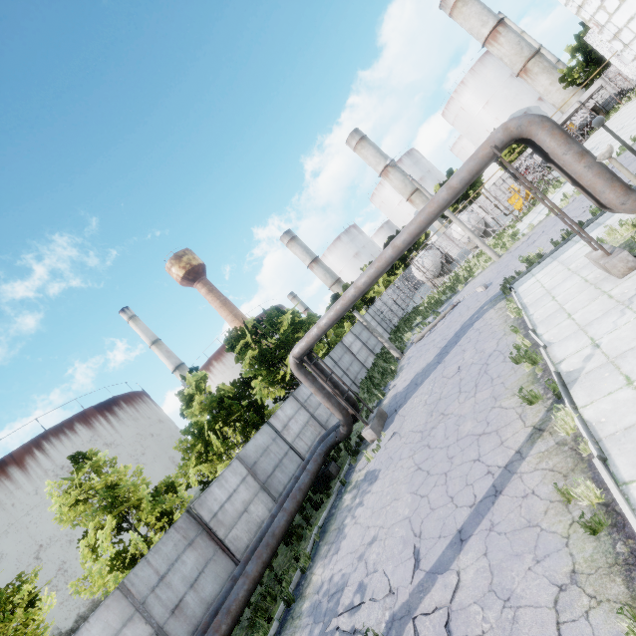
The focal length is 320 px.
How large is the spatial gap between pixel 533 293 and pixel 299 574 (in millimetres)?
13192

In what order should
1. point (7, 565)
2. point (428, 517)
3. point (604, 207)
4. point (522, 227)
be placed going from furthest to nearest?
point (7, 565) → point (522, 227) → point (604, 207) → point (428, 517)

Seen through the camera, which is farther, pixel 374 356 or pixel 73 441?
pixel 73 441

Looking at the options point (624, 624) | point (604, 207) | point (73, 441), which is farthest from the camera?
point (73, 441)

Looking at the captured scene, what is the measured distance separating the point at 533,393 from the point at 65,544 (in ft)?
253

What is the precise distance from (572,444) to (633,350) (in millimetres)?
2467

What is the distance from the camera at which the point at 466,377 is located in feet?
38.3

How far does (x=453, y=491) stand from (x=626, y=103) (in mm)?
45290

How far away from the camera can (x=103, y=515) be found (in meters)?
12.9

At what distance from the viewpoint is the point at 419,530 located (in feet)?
23.8

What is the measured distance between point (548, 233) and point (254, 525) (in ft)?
69.4

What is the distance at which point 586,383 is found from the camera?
6.77 metres

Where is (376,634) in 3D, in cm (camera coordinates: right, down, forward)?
(104, 567, 570)

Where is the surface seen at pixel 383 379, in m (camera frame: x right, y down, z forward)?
(4.05, 3.83, 19.81)

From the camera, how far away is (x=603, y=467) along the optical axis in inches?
196

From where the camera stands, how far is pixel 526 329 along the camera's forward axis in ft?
35.7

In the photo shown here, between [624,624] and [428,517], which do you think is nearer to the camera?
[624,624]

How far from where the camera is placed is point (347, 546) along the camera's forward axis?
905cm

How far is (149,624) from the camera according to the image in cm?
988

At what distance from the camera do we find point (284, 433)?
17.8 m

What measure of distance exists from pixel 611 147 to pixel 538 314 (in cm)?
628

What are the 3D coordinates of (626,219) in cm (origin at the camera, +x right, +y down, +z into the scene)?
(1041, -330, 1077)

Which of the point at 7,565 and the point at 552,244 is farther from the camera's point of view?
the point at 7,565
